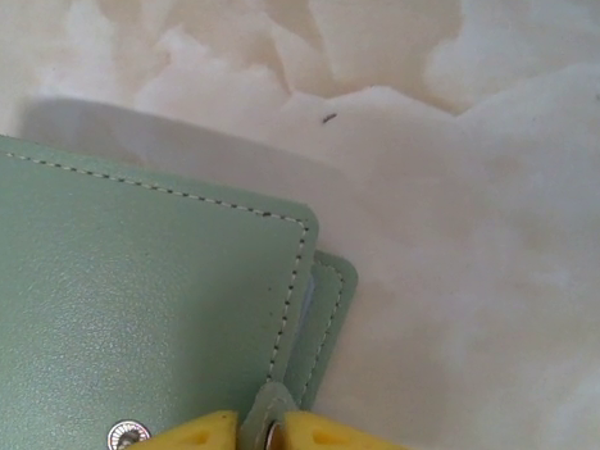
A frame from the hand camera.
If only the left half of the picture were blacked out, would the metal snap stud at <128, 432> be mostly blacked out too?
=> yes
If the camera rolled a half turn around its lens axis, which side of the image would the card holder at <118, 291> be on, left or right?
=> right
